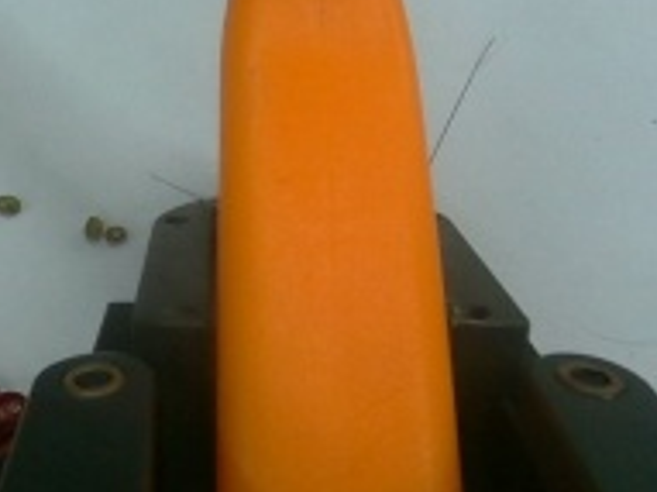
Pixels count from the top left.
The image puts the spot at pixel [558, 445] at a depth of 6.9cm.
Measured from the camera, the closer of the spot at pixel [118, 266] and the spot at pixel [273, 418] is the spot at pixel [273, 418].
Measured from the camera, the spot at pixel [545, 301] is 17.5cm away.
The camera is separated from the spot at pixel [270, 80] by 8.9cm.
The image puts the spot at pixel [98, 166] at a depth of 16.9cm.
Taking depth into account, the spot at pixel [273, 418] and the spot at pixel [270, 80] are 4.0cm apart.
